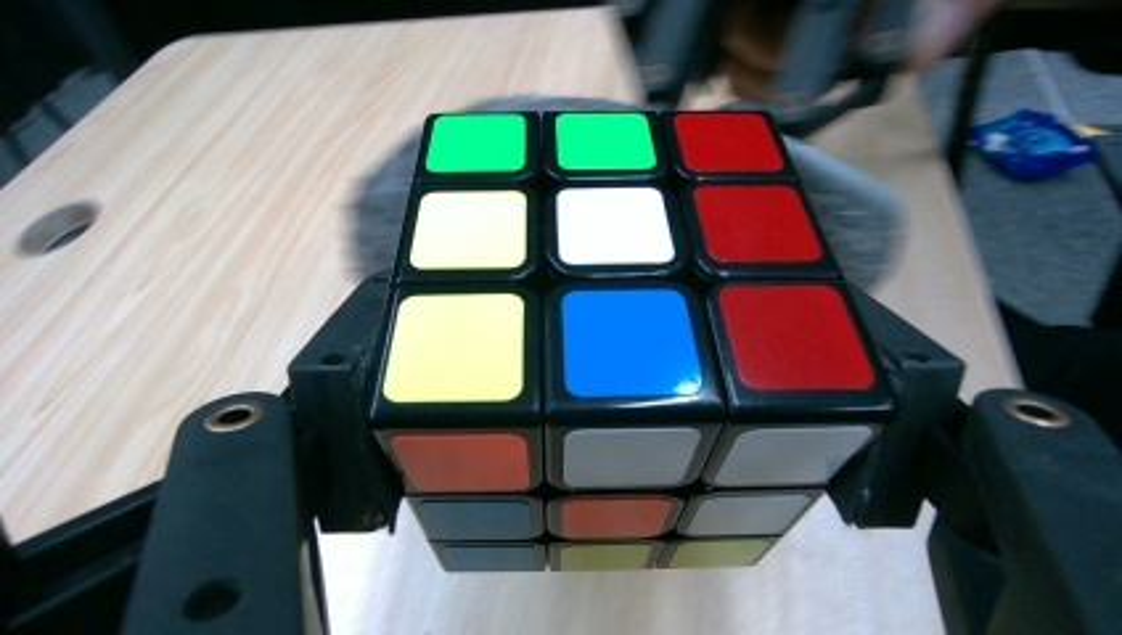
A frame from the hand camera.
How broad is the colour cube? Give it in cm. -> I'd estimate 6.2 cm.
